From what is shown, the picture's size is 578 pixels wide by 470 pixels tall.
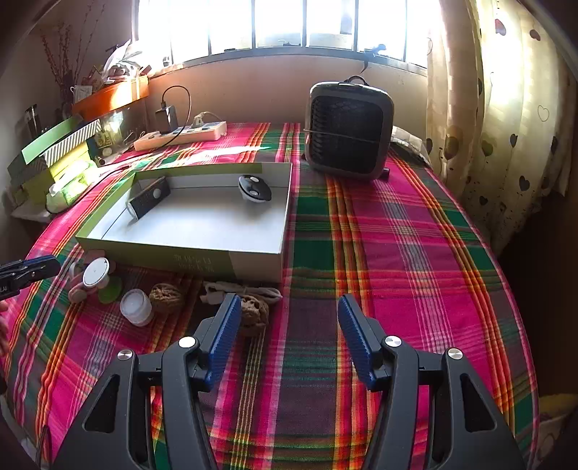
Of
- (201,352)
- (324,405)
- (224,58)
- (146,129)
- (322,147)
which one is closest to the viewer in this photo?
(201,352)

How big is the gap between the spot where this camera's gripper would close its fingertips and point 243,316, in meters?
0.03

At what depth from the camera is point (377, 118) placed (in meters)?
0.22

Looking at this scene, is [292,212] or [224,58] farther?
[224,58]

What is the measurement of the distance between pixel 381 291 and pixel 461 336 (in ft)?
0.29

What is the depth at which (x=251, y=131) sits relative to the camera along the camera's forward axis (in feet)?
1.56

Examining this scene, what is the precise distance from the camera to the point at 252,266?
0.17m

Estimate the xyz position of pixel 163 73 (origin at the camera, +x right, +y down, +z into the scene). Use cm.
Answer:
(-39.9, -54.2, 47.5)

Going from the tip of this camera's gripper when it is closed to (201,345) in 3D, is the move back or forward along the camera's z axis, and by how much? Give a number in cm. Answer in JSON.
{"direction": "back", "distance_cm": 5.5}

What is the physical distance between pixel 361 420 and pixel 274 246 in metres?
0.16

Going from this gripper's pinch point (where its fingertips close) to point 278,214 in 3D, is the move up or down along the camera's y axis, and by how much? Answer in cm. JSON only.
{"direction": "up", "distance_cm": 6.7}

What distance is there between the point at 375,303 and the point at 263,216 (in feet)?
0.47

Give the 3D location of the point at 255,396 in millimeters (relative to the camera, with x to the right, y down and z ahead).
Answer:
(-20, 98, 116)

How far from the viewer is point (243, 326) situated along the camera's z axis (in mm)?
134

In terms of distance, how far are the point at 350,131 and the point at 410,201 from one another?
0.408 feet

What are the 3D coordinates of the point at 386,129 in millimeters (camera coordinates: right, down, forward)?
(122, -140, 231)

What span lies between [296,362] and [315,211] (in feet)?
0.54

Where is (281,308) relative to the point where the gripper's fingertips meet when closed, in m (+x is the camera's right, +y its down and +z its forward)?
(-0.006, 0.014, 0.034)

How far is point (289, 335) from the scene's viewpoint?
0.15m

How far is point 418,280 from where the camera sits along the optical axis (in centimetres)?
17.7

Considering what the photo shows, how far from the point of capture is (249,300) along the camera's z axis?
0.475 feet

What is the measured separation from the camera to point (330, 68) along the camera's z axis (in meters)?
0.45

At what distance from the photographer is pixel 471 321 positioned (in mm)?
140

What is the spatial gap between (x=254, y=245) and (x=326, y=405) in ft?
0.49

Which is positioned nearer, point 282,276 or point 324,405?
point 324,405

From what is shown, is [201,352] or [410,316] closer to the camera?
[201,352]

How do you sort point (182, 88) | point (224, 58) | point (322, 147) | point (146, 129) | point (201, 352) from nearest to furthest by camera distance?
point (201, 352), point (322, 147), point (224, 58), point (182, 88), point (146, 129)
